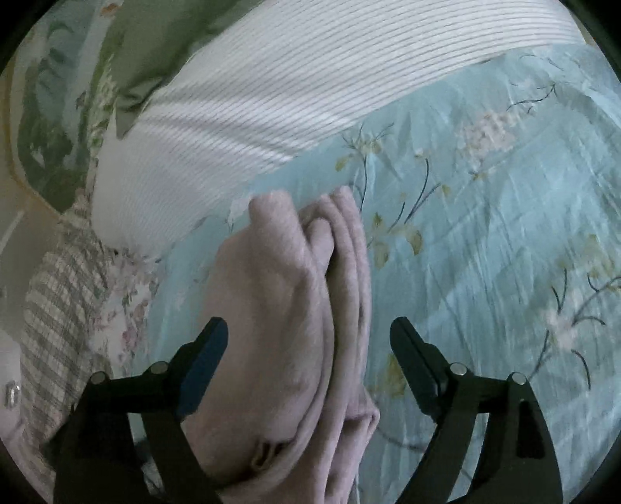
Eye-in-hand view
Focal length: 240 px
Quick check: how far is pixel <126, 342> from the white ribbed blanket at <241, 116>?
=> 0.725 meters
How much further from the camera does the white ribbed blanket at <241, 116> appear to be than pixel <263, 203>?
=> 0.149 meters
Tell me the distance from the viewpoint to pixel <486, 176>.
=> 0.142 meters
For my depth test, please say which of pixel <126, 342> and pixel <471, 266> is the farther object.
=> Pixel <126, 342>
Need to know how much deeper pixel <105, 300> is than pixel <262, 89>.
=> 0.306 meters
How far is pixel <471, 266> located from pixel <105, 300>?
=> 0.950 meters
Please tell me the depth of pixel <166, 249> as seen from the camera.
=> 0.624 meters
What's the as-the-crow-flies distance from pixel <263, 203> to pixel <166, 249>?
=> 0.594 meters
